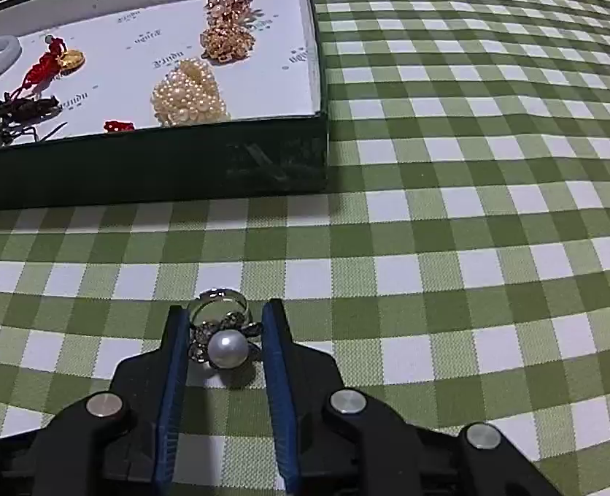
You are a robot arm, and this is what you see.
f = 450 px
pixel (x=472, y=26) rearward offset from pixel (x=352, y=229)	3 in
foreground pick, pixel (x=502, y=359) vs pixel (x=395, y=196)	pixel (x=502, y=359)
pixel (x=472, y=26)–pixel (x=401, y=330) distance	8 in
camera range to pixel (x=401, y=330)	5 in
